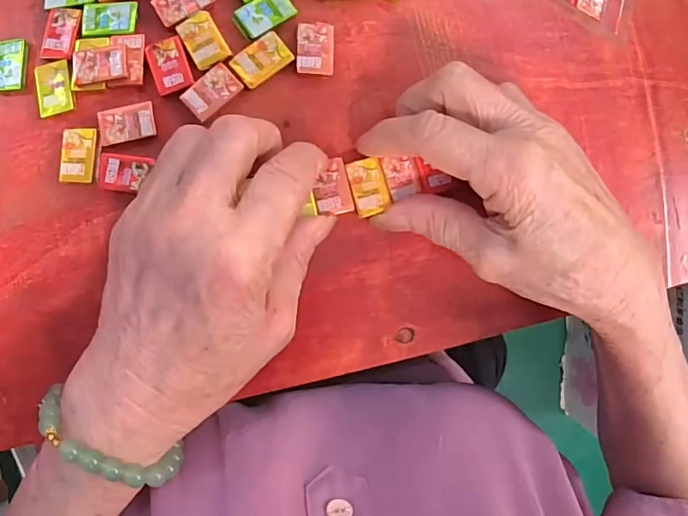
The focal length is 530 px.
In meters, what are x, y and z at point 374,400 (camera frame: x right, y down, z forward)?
(0.017, 0.077, 0.282)

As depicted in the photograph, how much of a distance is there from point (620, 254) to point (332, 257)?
132 mm

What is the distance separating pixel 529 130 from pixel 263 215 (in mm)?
110

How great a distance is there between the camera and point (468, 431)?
0.260 m

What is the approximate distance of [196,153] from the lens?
0.637ft

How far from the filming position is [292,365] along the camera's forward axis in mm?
257

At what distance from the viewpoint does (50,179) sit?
223 millimetres

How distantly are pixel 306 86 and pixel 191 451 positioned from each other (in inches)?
7.24

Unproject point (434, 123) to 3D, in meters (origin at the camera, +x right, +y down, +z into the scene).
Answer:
(0.036, -0.054, 0.206)

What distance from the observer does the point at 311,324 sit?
256mm

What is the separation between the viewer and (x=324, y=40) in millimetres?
230

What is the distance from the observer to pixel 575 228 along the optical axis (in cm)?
19.7

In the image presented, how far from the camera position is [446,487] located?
232 millimetres

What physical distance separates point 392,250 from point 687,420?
196mm

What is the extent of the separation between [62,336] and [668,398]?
0.313m

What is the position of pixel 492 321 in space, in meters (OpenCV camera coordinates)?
(0.080, 0.032, 0.276)

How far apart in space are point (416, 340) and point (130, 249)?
148 mm

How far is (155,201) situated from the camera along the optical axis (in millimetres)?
186
